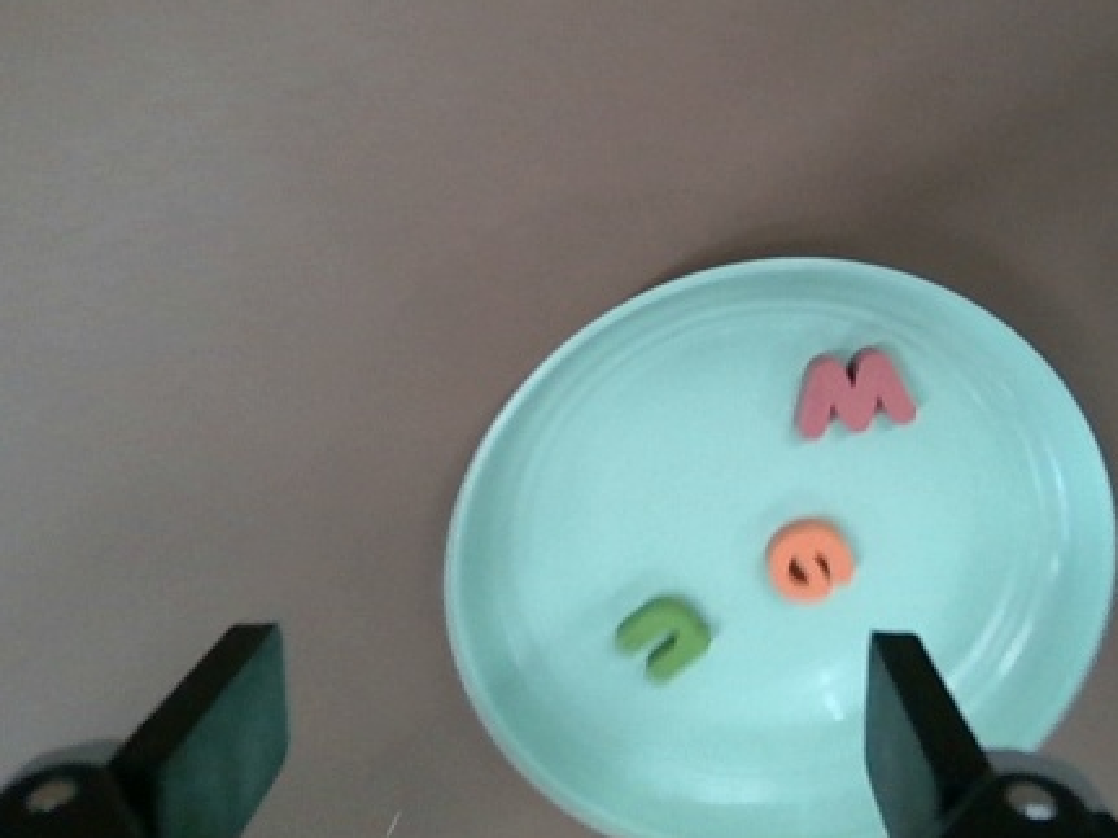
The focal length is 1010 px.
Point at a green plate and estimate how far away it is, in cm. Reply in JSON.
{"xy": [592, 494], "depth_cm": 30.5}
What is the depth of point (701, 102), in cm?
28.6
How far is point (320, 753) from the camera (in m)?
0.337
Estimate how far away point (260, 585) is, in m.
0.320
